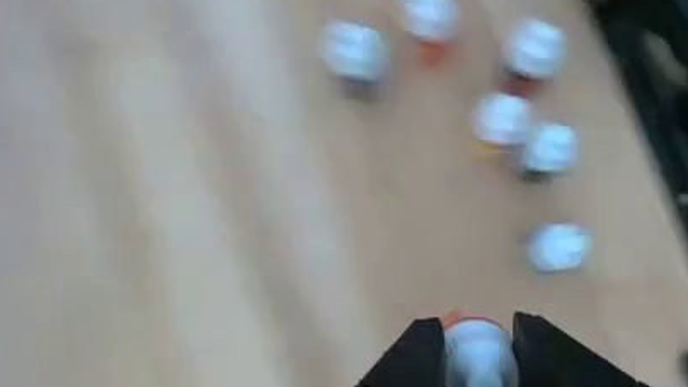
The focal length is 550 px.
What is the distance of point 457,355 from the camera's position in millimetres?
93

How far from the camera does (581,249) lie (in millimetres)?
189

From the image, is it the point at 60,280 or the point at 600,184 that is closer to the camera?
the point at 600,184

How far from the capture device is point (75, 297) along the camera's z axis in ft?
0.830

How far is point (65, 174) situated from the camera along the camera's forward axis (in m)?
0.262

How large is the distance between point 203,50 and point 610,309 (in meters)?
0.214

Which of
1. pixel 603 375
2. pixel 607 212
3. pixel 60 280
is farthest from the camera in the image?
pixel 60 280

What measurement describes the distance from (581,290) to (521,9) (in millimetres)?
130

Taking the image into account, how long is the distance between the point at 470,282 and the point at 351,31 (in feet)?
0.371

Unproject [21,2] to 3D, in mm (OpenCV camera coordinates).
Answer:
(-144, -85, 278)

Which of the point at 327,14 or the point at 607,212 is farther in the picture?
the point at 327,14

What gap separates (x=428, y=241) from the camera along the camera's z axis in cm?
23.8

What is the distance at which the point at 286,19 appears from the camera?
261 mm

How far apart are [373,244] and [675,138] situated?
0.144 metres

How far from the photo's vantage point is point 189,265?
249mm

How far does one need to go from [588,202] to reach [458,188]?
0.190ft

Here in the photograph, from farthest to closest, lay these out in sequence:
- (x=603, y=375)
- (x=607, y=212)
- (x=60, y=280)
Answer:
(x=60, y=280) → (x=607, y=212) → (x=603, y=375)

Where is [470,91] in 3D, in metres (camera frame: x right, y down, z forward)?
(0.057, -0.046, 0.246)

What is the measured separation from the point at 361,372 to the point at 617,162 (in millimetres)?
146

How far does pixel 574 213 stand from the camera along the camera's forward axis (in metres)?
0.232

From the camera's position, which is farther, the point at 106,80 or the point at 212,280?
the point at 106,80

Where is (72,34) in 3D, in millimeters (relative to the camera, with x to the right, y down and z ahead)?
(-120, -70, 272)

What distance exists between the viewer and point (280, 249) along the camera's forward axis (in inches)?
9.66
